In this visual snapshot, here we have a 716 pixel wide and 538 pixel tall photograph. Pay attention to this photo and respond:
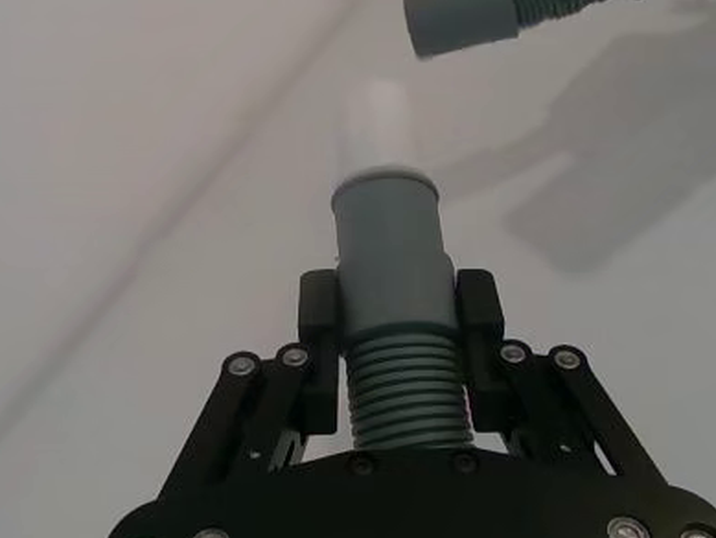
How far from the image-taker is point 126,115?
42.4 centimetres

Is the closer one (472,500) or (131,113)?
(472,500)

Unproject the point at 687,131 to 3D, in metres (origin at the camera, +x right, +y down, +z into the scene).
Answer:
(0.129, -0.054, 0.277)

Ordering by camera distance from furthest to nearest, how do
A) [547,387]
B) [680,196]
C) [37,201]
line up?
[37,201] → [680,196] → [547,387]

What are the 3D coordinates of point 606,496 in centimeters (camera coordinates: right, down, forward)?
(3.4, 3.1, 10.1)

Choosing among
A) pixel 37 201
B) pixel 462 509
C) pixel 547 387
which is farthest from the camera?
pixel 37 201

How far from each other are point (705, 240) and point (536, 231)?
0.063 metres

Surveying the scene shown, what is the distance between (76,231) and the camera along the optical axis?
1.370 ft

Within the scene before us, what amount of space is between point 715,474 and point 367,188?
0.379 feet

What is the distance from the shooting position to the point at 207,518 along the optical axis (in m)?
0.102

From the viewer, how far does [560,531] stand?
95mm

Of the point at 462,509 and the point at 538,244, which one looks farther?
the point at 538,244

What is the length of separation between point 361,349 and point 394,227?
0.028m

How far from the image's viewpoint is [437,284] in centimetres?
15.7

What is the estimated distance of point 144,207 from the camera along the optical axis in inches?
17.44

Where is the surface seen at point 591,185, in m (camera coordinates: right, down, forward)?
(0.092, -0.033, 0.282)

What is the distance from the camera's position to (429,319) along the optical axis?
151mm

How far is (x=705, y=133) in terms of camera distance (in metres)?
0.271

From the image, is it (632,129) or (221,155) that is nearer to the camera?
(632,129)

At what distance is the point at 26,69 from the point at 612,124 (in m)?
0.297

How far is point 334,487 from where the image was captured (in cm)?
10.6

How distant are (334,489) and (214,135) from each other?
1.298 feet
